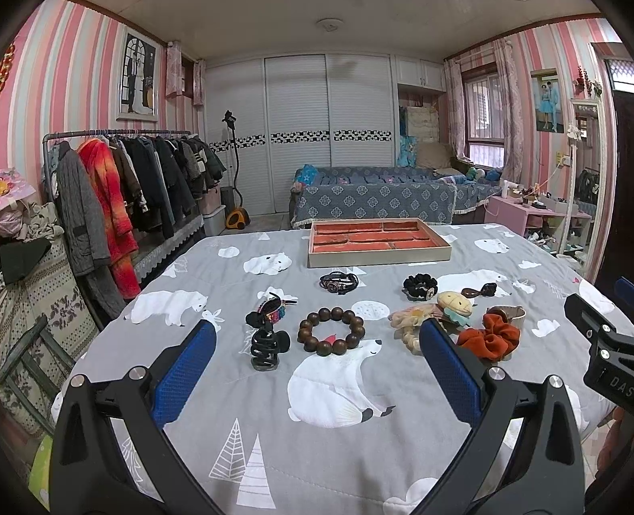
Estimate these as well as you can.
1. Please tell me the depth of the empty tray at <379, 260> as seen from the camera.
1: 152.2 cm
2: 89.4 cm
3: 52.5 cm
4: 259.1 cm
3
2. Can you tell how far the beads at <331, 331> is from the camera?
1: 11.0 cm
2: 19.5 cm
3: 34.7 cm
3
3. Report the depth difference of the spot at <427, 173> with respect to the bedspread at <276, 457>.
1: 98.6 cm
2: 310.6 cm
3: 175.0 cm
2
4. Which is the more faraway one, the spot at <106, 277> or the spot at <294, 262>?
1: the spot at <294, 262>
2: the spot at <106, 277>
2
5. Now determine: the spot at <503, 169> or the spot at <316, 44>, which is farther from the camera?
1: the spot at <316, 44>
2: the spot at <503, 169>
1
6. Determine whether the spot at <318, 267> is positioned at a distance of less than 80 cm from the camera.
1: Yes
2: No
1
